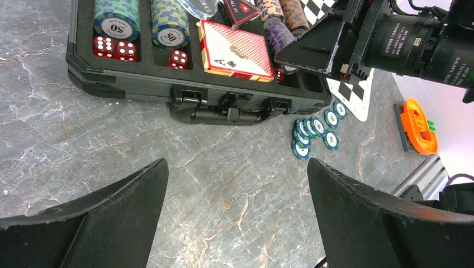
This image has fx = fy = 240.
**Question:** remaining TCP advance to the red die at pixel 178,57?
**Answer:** The approach depth from the fingertips to the red die at pixel 178,57 is about 14.5 cm.

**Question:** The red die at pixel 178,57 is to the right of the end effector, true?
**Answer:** no

